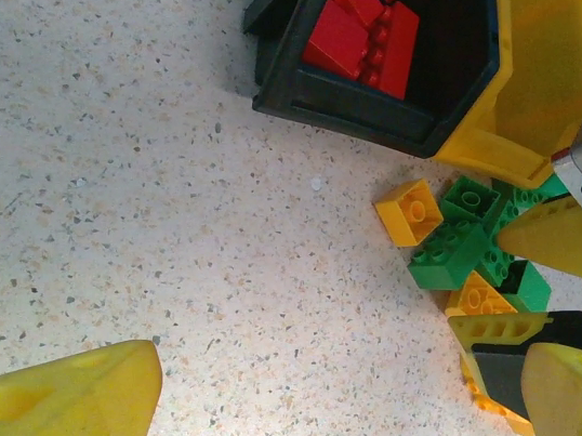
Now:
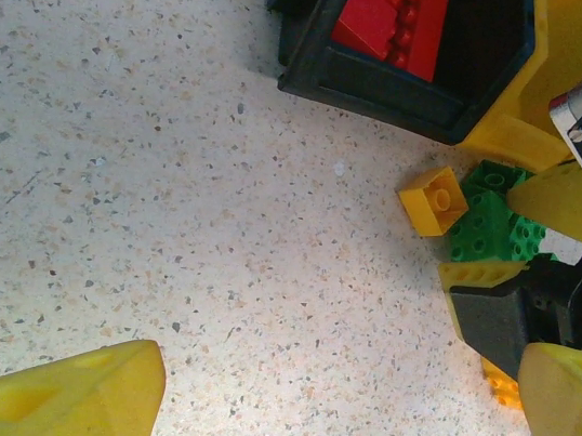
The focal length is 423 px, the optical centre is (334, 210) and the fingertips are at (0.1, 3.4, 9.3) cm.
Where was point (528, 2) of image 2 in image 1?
[492, 24]
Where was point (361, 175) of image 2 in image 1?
[338, 189]
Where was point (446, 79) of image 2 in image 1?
[417, 95]
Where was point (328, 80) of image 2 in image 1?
[301, 100]
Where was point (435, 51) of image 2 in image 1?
[407, 69]
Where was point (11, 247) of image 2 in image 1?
out of view
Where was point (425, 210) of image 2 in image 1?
[401, 222]
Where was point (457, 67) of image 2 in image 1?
[428, 84]
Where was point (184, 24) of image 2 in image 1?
[162, 48]
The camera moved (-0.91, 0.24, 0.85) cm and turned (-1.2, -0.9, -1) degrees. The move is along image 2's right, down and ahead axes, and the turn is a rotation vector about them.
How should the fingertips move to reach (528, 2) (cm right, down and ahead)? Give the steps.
Same point in image 1: (492, 24)
Lens distortion: small
Corrected for the turn = (492, 24) rotated by (1.2, 0.9, 1) degrees = (505, 15)
Shift in x = 505 - 528 = -23 px
Pixels from centre = 505 - 334 = 171 px
Depth = (focal length * move right - pixels from centre * move ahead) / shift = (423 * (-0.91) - 171 * 0.85) / (-23) = (-384.93 - 145.35) / (-23) = -530.28 / (-23) = 23.1 cm
Right of the camera ≈ 10.7 cm
Down from the camera ≈ -11.6 cm
From the fingertips = (right, down, depth) - fingertips = (10.7, -11.6, 23.1) - (0.1, 3.4, 9.3) = (10.6, -15.0, 13.8) cm
Would closing now pinch that exact spot? no
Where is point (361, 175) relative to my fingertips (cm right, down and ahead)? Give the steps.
Same point in image 1: (338, 189)
Lens distortion: small
Corrected for the turn = (338, 189) rotated by (1.2, 0.9, 1) degrees = (345, 180)
Shift in x = 345 - 361 = -16 px
Pixels from centre = 345 - 334 = 11 px
Depth = (focal length * move right - pixels from centre * move ahead) / shift = (423 * (-0.91) - 11 * 0.85) / (-16) = (-384.93 - 9.35) / (-16) = -394.28 / (-16) = 24.6 cm
Right of the camera = (x - centre x) * depth / focal length = (361 - 334) * 24.6 / 423 = 1.6 cm
Down from the camera = (y - centre y) * depth / focal length = (175 - 210) * 24.6 / 423 = -2.0 cm
From the fingertips = (right, down, depth) - fingertips = (1.6, -2.0, 24.6) - (0.1, 3.4, 9.3) = (1.5, -5.4, 15.3) cm
Would closing now pinch that exact spot? no
